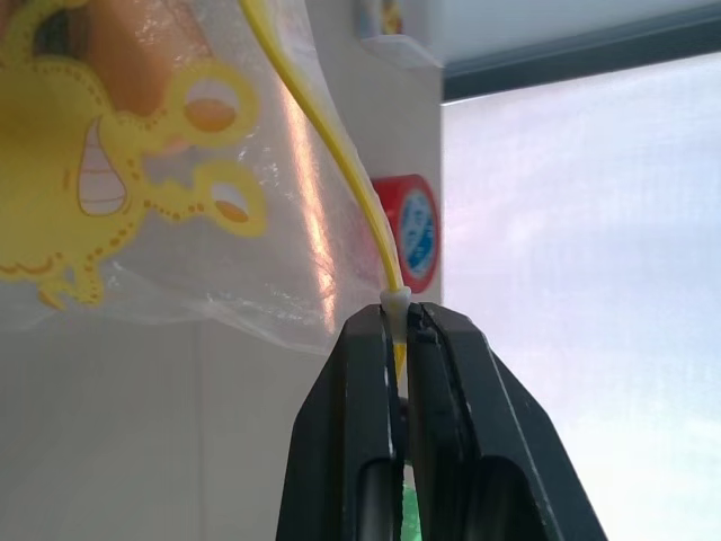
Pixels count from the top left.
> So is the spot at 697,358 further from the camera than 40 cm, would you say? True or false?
True.
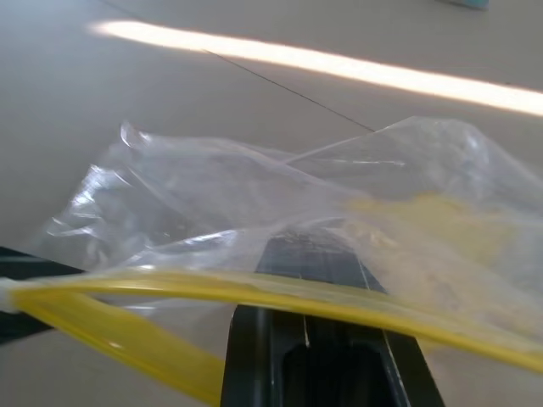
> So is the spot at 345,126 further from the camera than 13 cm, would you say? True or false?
True.
